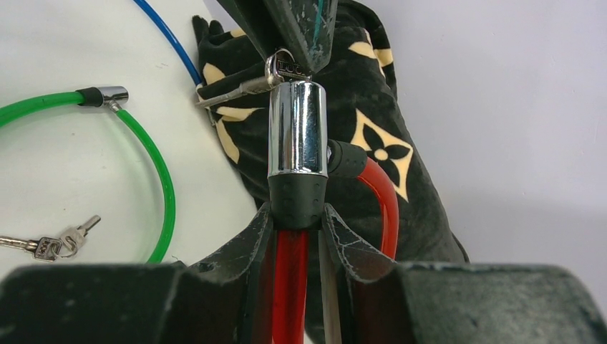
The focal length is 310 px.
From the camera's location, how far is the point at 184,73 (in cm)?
52.2

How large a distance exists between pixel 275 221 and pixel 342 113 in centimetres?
37.8

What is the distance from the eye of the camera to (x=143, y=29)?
0.48 metres

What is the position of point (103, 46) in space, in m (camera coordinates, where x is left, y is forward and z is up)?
(0.258, 0.399, 0.165)

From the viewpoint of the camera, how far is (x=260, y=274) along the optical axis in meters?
0.08

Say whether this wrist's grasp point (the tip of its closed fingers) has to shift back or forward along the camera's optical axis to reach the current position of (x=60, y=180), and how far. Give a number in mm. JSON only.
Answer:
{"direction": "forward", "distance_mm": 135}

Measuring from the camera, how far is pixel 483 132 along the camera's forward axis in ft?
1.97

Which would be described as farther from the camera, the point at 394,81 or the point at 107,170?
the point at 394,81

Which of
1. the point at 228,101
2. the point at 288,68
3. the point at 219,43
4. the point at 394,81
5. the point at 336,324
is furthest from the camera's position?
the point at 394,81

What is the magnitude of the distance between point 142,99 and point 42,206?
0.20 metres

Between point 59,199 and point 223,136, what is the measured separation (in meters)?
0.25

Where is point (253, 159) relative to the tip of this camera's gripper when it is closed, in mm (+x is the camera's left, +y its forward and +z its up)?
(76, 342, 38)

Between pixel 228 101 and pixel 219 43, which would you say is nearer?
pixel 228 101

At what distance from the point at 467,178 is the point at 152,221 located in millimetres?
575

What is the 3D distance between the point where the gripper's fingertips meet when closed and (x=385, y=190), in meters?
0.06

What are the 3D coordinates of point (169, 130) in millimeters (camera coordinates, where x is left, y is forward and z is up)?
(186, 431, 59)

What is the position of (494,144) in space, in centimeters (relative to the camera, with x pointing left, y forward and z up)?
(-37.4, 59.7, 5.6)

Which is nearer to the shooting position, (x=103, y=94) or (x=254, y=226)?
(x=254, y=226)

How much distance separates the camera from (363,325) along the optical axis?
5.8cm

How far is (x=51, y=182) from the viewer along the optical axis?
0.908 feet

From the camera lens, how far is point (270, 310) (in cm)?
10.6

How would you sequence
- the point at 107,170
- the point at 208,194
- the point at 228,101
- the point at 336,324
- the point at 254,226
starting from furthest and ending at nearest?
the point at 228,101, the point at 208,194, the point at 107,170, the point at 254,226, the point at 336,324

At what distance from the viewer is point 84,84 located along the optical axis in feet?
1.15

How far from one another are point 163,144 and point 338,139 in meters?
0.25

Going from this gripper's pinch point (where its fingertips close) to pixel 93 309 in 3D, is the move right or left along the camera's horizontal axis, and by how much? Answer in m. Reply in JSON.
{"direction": "left", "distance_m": 0.020}

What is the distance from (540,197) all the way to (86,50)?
0.78m

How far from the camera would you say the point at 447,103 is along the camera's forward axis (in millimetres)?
609
